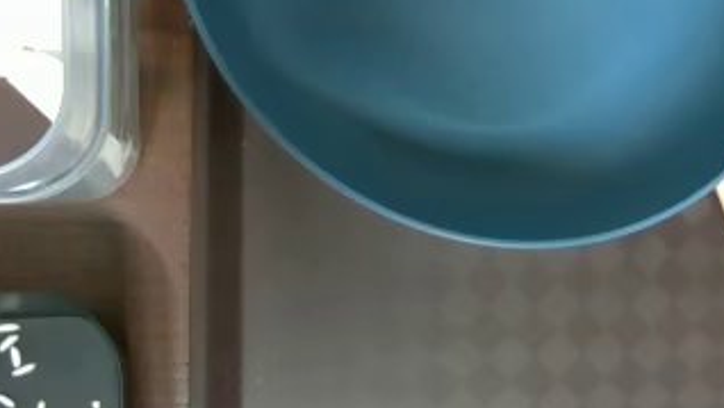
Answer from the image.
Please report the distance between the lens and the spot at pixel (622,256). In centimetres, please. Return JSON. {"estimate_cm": 25.9}
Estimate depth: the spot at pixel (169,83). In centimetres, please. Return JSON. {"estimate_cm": 25.2}
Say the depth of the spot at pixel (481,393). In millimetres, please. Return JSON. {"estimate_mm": 250}
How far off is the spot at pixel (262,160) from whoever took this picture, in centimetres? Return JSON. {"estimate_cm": 25.0}
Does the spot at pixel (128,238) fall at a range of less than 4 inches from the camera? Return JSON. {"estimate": false}
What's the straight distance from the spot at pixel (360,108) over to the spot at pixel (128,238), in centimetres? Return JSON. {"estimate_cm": 8.7}
